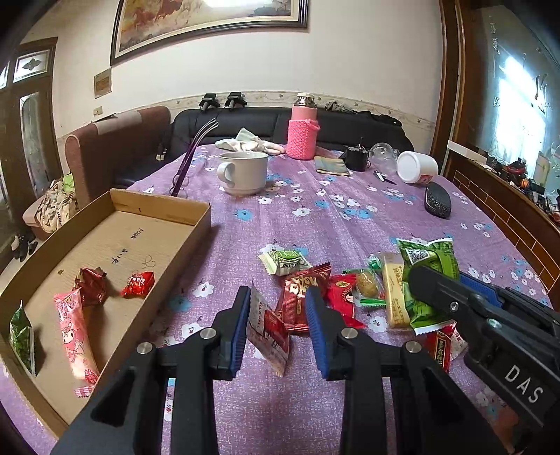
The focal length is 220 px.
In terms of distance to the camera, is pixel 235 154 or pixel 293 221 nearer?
pixel 293 221

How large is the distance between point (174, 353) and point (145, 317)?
10.1 cm

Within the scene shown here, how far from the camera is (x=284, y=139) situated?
4.481 feet

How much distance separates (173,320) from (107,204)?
256 millimetres

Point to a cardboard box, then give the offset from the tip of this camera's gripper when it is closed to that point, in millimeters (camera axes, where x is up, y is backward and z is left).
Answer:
(164,205), offset (78, -144, 162)

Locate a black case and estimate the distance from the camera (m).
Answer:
(438, 201), 0.343 m

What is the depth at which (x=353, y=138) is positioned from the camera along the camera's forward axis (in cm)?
137.3

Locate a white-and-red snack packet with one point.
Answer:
(267, 331)

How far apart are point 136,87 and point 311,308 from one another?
2.36 meters

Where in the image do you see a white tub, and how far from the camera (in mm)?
[418, 168], 439 mm

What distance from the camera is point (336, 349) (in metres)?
0.07

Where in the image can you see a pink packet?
(75, 336)

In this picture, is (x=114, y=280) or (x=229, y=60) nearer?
(x=114, y=280)

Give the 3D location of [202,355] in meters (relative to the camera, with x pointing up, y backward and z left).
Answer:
(-0.044, -0.066, 0.027)

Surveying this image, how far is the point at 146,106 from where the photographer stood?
1475 mm

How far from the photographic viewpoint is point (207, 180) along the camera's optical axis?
1.359 feet

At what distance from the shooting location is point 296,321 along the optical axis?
0.536 feet

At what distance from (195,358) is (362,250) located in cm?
23.6

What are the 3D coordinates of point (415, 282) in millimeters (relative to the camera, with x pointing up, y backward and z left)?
(-28, -107, -82)

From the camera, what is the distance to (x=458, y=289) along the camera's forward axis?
0.08 meters

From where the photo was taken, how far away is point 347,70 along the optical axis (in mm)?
1264

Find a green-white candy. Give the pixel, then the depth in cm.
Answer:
[285,261], 21.3 cm

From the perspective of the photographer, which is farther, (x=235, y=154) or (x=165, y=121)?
(x=165, y=121)
